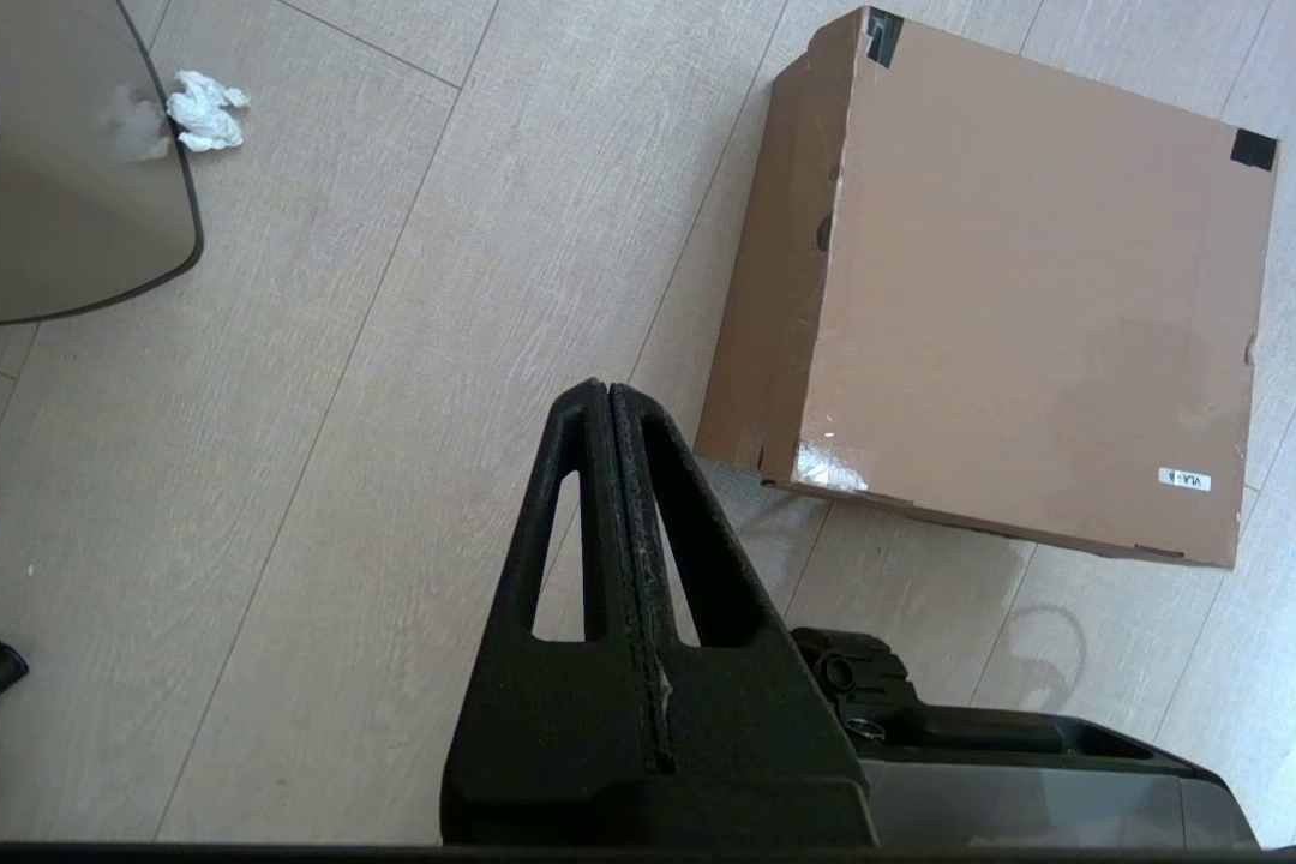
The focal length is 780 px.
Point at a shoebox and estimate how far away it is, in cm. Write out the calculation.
Location: (1019, 301)
Edges: (742, 229), (1252, 343)
Size in pixels = √((1252 − 742)² + (343 − 229)²) = 523 px
True size ≈ 35.2 cm
Depth = focal length × true size ÷ size in pixels = 780 × 35.2 ÷ 523 = 52.5 cm
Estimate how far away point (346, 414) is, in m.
0.574
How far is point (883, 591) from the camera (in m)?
0.652
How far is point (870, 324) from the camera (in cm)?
48.1
